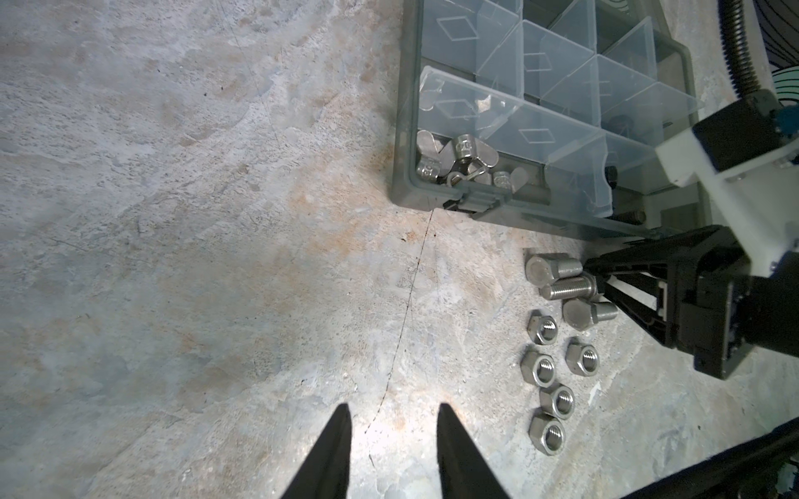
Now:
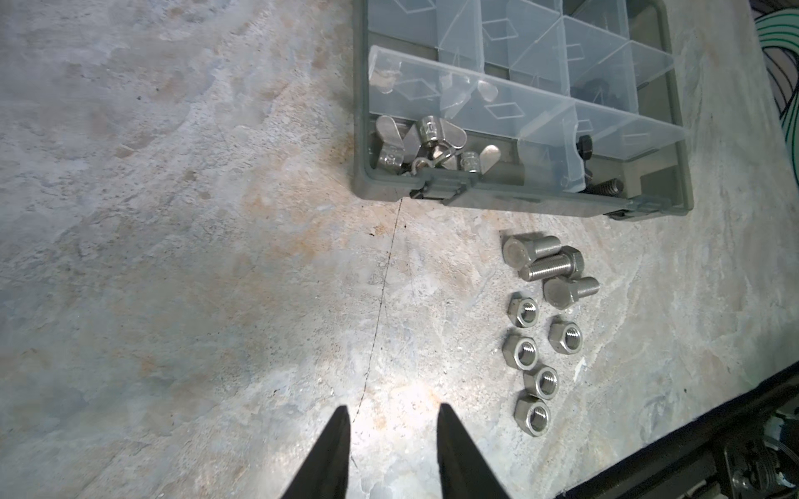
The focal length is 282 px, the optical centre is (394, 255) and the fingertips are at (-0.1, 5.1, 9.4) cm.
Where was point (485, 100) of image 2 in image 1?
[520, 124]
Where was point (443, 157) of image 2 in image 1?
[476, 174]
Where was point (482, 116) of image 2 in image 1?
[515, 139]
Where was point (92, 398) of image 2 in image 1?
[135, 367]
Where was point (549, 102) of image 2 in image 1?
[580, 131]
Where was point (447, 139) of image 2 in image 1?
[481, 158]
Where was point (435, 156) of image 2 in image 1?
[469, 172]
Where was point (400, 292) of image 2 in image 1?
[426, 297]
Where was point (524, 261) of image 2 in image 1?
[547, 279]
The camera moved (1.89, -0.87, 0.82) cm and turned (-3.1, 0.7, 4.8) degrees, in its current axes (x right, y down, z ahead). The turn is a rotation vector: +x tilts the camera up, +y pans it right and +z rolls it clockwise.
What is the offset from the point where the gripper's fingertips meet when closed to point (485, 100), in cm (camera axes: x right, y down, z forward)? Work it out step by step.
In image 1: (520, 124)
Lens distortion: small
Corrected for the turn = (520, 124) rotated by (3.1, -0.7, -4.8) degrees = (507, 95)
Shift in x = 507 − 485 = 22 px
Pixels from centre = 507 − 394 = 113 px
Depth = (focal length × move right − pixels from centre × move ahead) / shift = (282 × 1.89 − 113 × 0.82) / 22 = (532.98 − 92.66) / 22 = 440.32 / 22 = 20.0 cm
Right of the camera ≈ 6.5 cm
Down from the camera ≈ -10.3 cm
Offset = (right, down, depth) − fingertips = (6.5, -10.3, 20.0) − (-0.1, 5.1, 9.4) = (6.6, -15.4, 10.6) cm
Is that point where the fingertips would close? no
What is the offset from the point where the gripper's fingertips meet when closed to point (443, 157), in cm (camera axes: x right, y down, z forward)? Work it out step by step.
In image 1: (476, 174)
Lens distortion: small
Corrected for the turn = (476, 174) rotated by (3.1, -0.7, -4.8) degrees = (466, 151)
Shift in x = 466 − 443 = 23 px
Pixels from centre = 466 − 394 = 72 px
Depth = (focal length × move right − pixels from centre × move ahead) / shift = (282 × 1.89 − 72 × 0.82) / 23 = (532.98 − 59.04) / 23 = 473.94 / 23 = 20.6 cm
Right of the camera ≈ 3.6 cm
Down from the camera ≈ -6.7 cm
Offset = (right, down, depth) − fingertips = (3.6, -6.7, 20.6) − (-0.1, 5.1, 9.4) = (3.7, -11.8, 11.2) cm
Is that point where the fingertips would close? no
